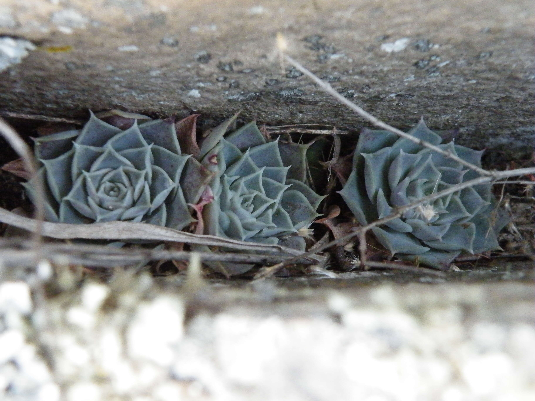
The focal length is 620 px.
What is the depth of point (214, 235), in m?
0.281
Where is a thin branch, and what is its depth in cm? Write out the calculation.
Position in the image: (379, 122)
Edges: (281, 52), (492, 175)
Size in the image = sqrt((492 - 281)^2 + (175 - 52)^2) = 244 px
Actual size: about 10.2 cm
Distance = focal length * actual size / size in the image = 620 * 10.2 / 244 = 25.9 cm
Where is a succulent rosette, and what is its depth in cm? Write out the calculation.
Position in the image: (117, 174)
Edges: (38, 170), (205, 177)
Size in the image = sqrt((205 - 38)^2 + (177 - 170)^2) = 167 px
Actual size: about 7.5 cm
Distance = focal length * actual size / size in the image = 620 * 7.5 / 167 = 27.8 cm
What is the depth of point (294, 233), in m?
0.311
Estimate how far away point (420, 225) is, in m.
0.309
